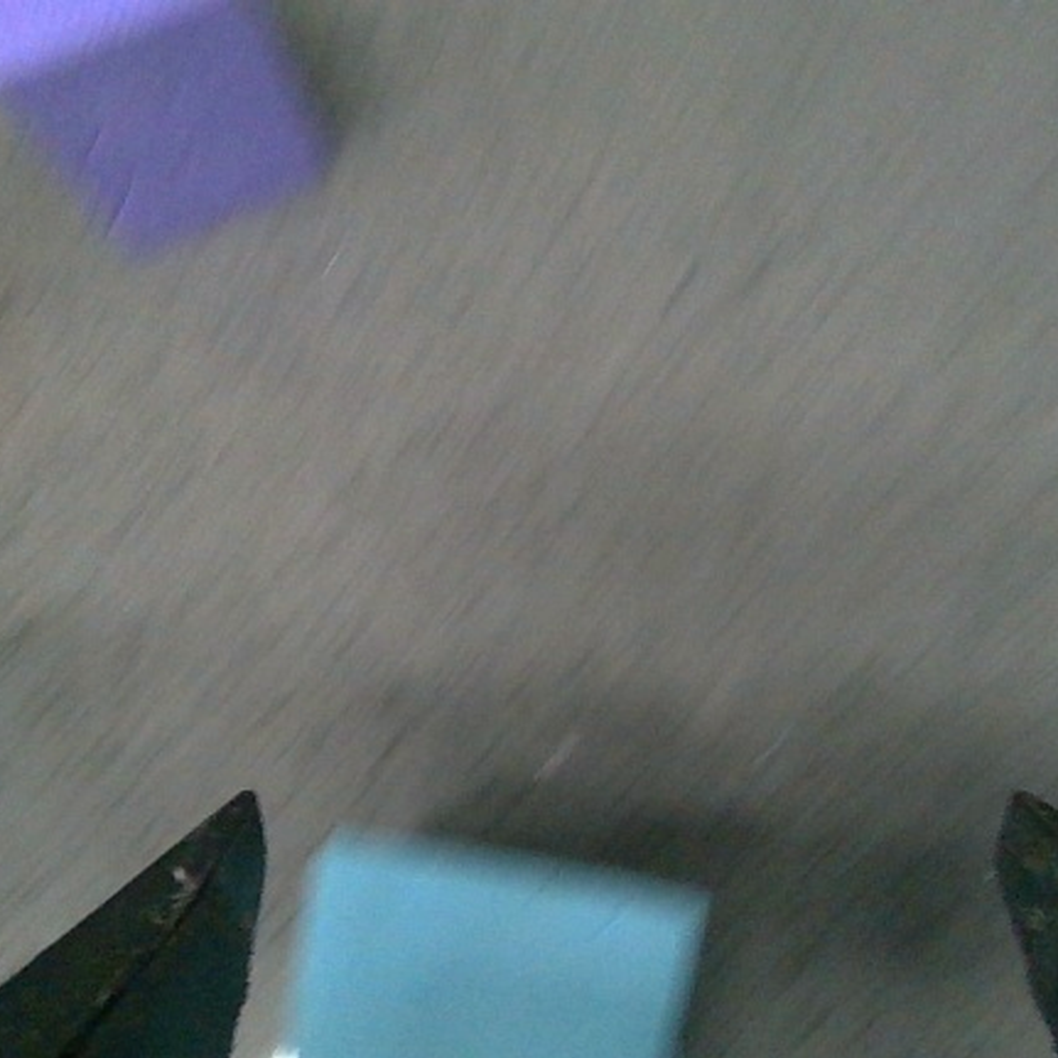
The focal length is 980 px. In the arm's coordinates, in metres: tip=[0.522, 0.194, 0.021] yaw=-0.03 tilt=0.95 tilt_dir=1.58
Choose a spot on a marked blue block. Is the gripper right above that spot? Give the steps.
Marked blue block: pixel (492, 1000)
Going straight down, the gripper lands at: (603, 890)
Offset right in the image ≈ -0.017 m
Offset up in the image ≈ -0.016 m
Image right, in the arm's axes = (cos(yaw), sin(yaw)) = (cos(-0.03), sin(-0.03)) = (1.000, -0.030)
Image up, in the arm's axes = (-sin(yaw), cos(yaw)) = (0.030, 1.000)
Move = offset right · image right + offset up · image up = -0.017 · (1.000, -0.030) + (-0.016) · (0.030, 1.000) = (-0.017, -0.015) m
Target = tip + move = (0.522, 0.194) + (-0.017, -0.015) = (0.505, 0.179) m
Distance to move = √((-0.017)² + (-0.015)²) = 0.023 m
Lined up (within 0.02 m)? 0.023 ≥ 0.02, so no
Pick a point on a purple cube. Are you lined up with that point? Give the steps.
Purple cube: pixel (170, 104)
Going straight down, the gripper lands at: (603, 890)
Offset right in the image ≈ -0.097 m
Offset up in the image ≈ 0.178 m
Image right, in the arm's axes = (cos(yaw), sin(yaw)) = (cos(-0.03), sin(-0.03)) = (1.000, -0.030)
Image up, in the arm's axes = (-sin(yaw), cos(yaw)) = (0.030, 1.000)
Move = offset right · image right + offset up · image up = -0.097 · (1.000, -0.030) + 0.178 · (0.030, 1.000) = (-0.092, 0.181) m
Target = tip + move = (0.522, 0.194) + (-0.092, 0.181) = (0.430, 0.375) m
Distance to move = √((-0.092)² + 0.181²) = 0.203 m
Lined up (within 0.02 m)? 0.203 ≥ 0.02, so no
